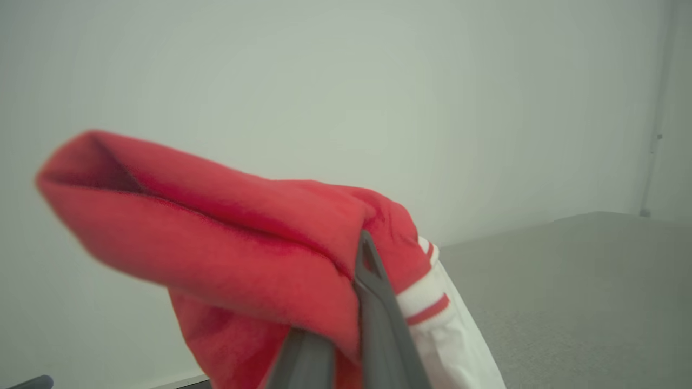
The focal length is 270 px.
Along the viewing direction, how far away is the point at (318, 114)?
Approximately 67.5 cm

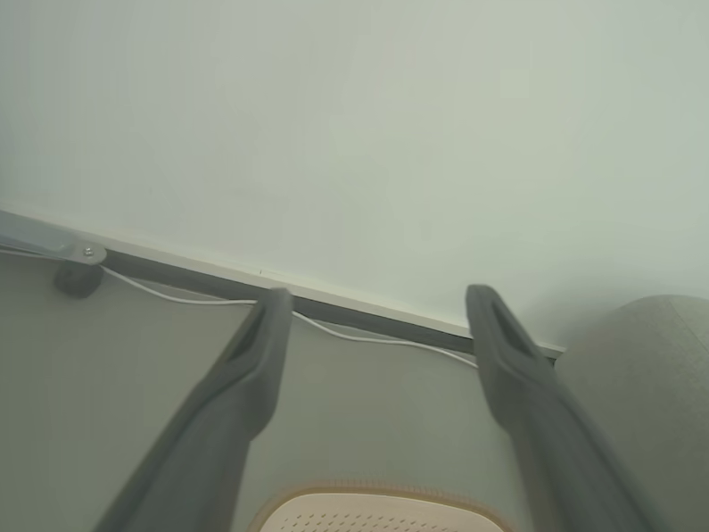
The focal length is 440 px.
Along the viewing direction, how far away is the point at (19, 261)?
Approximately 69.4 cm

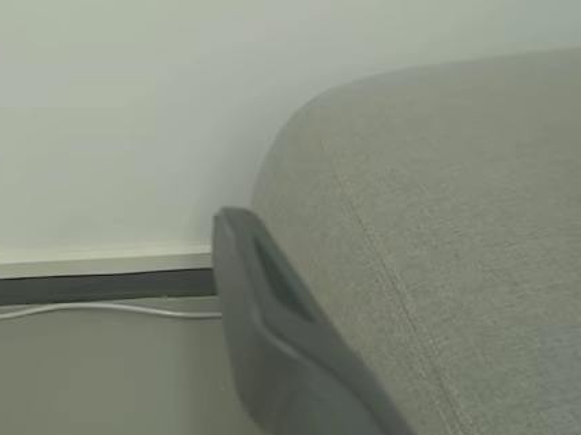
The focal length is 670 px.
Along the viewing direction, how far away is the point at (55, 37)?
Approximately 60.6 cm

